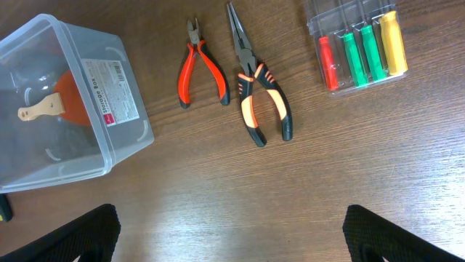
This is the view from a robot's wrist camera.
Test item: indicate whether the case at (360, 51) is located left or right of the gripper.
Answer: Right!
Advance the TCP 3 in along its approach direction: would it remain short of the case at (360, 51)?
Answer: yes
